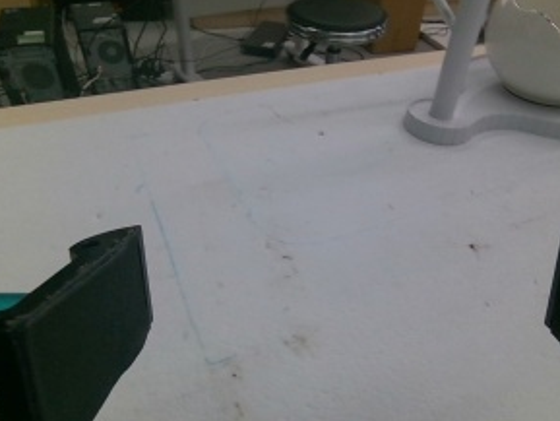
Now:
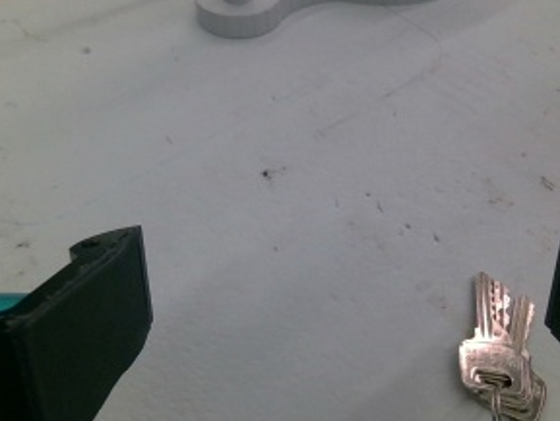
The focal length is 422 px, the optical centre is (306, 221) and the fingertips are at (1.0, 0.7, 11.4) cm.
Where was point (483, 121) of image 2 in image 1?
out of view
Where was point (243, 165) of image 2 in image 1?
[452, 237]
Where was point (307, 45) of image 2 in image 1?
[495, 158]
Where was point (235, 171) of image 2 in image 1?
[446, 240]
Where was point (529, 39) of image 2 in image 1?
out of view
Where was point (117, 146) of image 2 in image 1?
[351, 203]
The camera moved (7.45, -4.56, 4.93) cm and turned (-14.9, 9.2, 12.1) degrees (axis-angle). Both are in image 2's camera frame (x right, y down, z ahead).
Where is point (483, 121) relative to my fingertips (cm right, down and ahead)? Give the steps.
Match in image 1: out of view, so can't triangulate
Depth ≈ 24.4 cm
Right of the camera = (x - centre x) × depth / focal length = (483 - 306) × 24.4 / 422 = 10.2 cm
Down from the camera = (y - centre y) × depth / focal length = (121 - 221) × 24.4 / 422 = -5.8 cm
Offset = (right, down, depth) - fingertips = (10.2, -5.8, 24.4) - (1.0, 0.7, 11.4) = (9.2, -6.5, 13.0) cm
Between the fingers? no
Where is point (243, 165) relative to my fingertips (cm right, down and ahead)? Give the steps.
Match in image 1: (452, 237)
Lens distortion: small
With the camera's turn undone = (452, 237) rotated by (14.9, -9.2, -12.1) degrees = (372, 104)
Shift in x = 372 - 243 = 129 px
Pixels from centre = 372 - 306 = 66 px
Depth = (focal length × move right - pixels from centre × move ahead) / shift = (422 × 7.45 - 66 × 4.93) / 129 = (3143.9 - 325.38) / 129 = 2818.52 / 129 = 21.8 cm
Right of the camera = (x - centre x) × depth / focal length = (243 - 306) × 21.8 / 422 = -3.3 cm
Down from the camera = (y - centre y) × depth / focal length = (165 - 221) × 21.8 / 422 = -2.9 cm
Offset = (right, down, depth) - fingertips = (-3.3, -2.9, 21.8) - (1.0, 0.7, 11.4) = (-4.3, -3.6, 10.4) cm
Between the fingers? no
